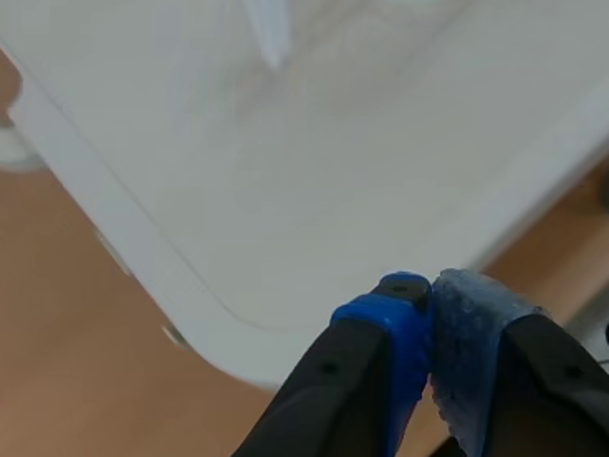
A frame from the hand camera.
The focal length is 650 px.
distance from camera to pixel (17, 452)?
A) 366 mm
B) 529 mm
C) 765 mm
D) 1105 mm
B)
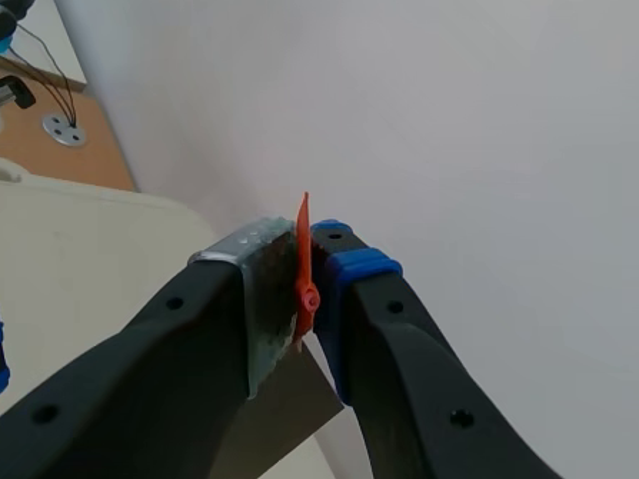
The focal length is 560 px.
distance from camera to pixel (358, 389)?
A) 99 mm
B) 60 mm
A)
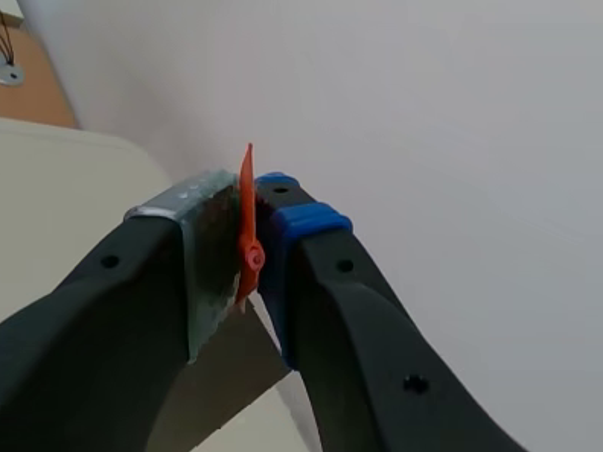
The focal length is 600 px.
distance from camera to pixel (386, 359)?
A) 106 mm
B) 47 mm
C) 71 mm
C)
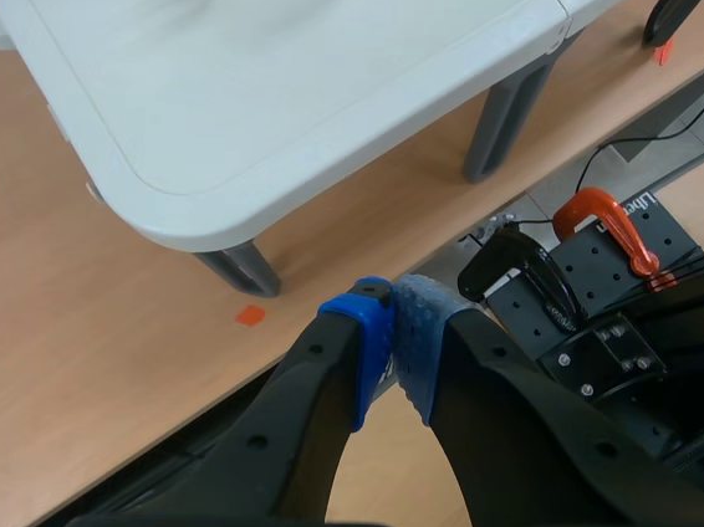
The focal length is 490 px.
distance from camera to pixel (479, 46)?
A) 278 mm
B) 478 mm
A)
